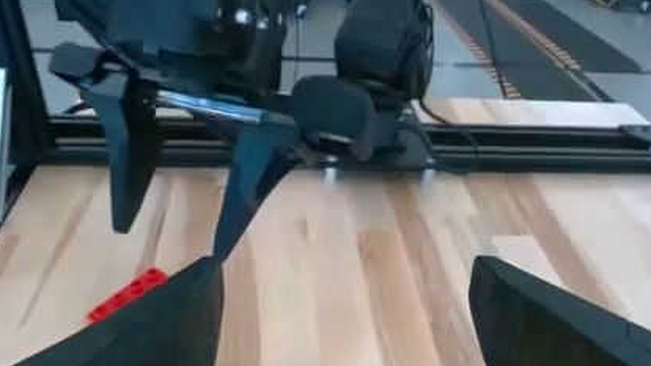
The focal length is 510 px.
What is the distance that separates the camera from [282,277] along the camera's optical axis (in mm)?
422

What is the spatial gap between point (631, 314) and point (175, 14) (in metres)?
0.421

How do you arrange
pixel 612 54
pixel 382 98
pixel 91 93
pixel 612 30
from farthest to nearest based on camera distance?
pixel 612 30 → pixel 612 54 → pixel 382 98 → pixel 91 93

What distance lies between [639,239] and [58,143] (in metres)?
0.593

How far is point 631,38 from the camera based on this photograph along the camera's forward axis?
3.612m

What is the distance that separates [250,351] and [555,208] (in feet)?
1.162

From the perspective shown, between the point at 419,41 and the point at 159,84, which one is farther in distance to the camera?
the point at 419,41

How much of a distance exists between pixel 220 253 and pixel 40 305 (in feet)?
0.659

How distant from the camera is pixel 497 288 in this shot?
94mm

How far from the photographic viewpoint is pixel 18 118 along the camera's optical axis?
0.476 meters

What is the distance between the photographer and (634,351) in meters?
0.067

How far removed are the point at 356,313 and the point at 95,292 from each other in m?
0.205

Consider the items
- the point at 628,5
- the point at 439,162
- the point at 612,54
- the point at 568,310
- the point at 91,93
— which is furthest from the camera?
the point at 628,5

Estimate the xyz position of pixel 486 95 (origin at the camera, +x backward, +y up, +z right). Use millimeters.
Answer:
(-2692, 456, 834)

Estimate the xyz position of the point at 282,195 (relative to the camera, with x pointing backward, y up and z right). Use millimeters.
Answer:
(-511, -13, -44)

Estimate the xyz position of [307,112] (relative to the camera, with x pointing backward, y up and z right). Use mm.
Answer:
(-248, 34, -9)

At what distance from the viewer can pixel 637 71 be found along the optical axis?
3.156 meters

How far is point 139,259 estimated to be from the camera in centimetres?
42.0

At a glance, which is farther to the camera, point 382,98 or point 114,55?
point 382,98

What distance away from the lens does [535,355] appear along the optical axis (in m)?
0.082

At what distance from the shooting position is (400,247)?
465 millimetres

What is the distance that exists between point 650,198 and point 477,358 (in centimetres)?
32.8

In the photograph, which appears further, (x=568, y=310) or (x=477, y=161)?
(x=477, y=161)
